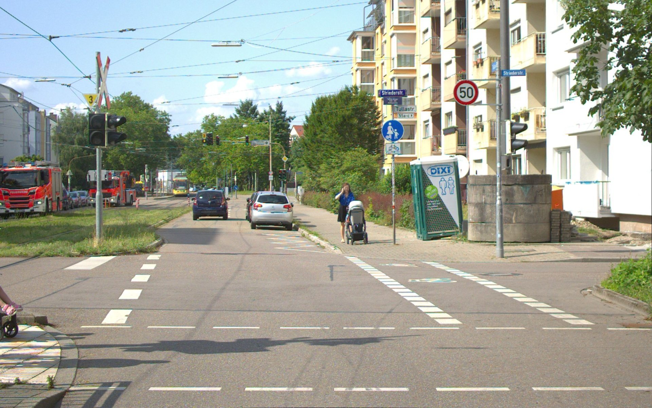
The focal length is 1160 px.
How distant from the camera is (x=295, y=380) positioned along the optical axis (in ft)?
29.5

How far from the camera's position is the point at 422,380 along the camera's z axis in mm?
9021

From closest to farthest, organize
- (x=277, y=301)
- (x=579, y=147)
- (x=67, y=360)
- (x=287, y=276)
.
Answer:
(x=67, y=360) < (x=277, y=301) < (x=287, y=276) < (x=579, y=147)

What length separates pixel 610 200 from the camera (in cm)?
3562

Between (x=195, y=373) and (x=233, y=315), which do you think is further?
(x=233, y=315)

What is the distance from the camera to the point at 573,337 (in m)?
11.8

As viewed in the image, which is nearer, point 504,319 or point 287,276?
point 504,319

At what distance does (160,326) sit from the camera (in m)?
12.5

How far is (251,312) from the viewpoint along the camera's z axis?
1419cm

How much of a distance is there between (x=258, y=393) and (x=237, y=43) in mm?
46099

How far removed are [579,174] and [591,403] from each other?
3386cm

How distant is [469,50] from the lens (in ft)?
203

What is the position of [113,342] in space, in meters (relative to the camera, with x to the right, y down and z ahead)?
(-2.03, 1.37, 11.27)

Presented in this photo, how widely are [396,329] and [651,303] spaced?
3.89 meters

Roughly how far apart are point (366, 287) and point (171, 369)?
871 cm

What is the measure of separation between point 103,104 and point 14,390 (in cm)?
1918

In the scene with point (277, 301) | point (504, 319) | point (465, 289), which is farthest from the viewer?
point (465, 289)

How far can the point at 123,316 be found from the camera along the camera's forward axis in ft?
44.3

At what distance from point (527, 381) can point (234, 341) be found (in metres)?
3.43

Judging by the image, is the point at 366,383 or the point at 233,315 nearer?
the point at 366,383

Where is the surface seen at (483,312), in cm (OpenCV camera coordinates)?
(196, 137, 1431)

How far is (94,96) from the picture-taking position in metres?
26.8

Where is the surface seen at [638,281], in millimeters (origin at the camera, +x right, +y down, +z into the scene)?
(4267, 1099, 15793)
